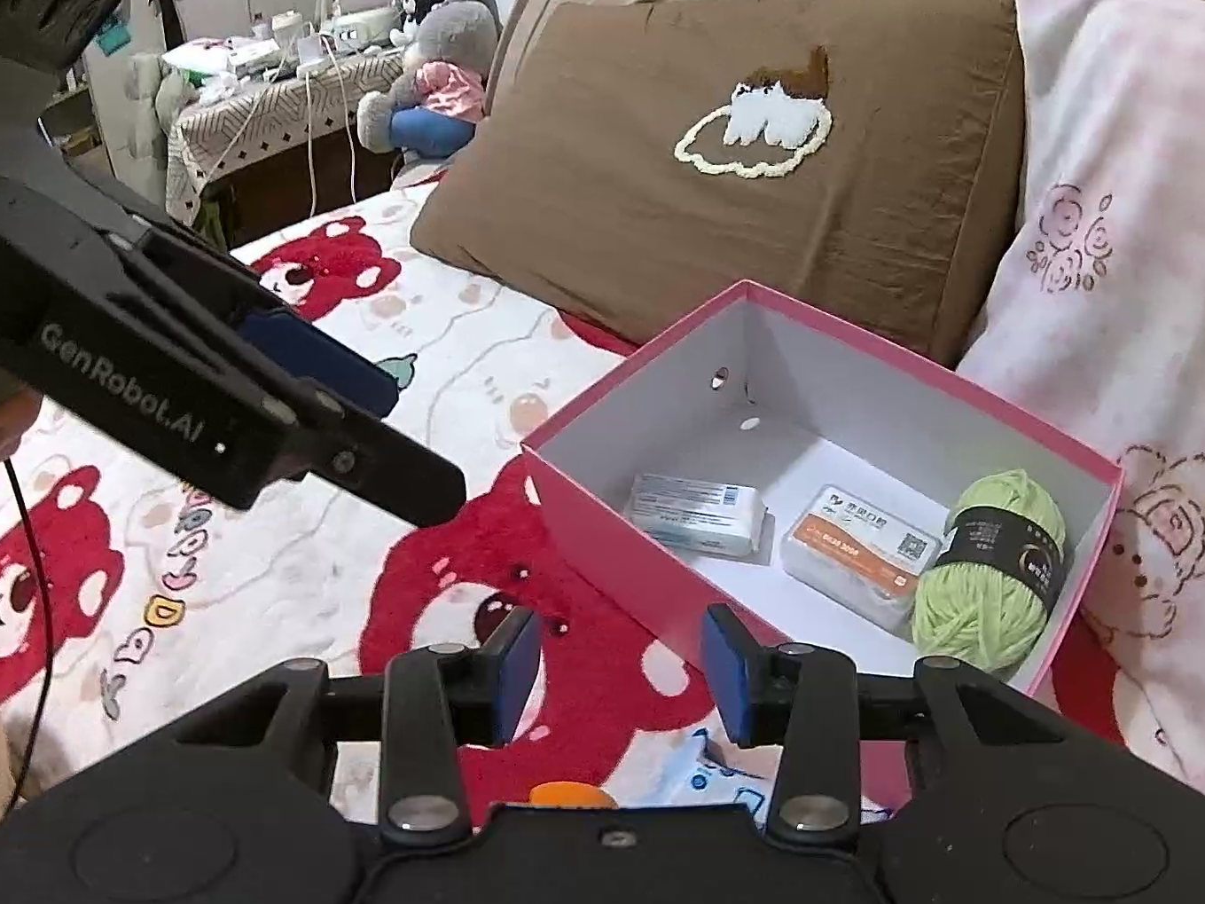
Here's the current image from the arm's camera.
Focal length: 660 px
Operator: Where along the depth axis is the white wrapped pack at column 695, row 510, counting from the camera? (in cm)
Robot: 41.9 cm
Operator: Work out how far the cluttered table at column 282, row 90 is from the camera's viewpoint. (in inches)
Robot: 40.8 in
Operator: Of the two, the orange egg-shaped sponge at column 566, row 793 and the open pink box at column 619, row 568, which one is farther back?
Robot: The open pink box
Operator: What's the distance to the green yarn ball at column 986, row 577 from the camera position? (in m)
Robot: 0.305 m
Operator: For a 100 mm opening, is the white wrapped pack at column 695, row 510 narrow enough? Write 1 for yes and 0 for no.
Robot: 1
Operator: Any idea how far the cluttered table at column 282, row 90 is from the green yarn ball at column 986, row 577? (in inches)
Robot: 54.9 in
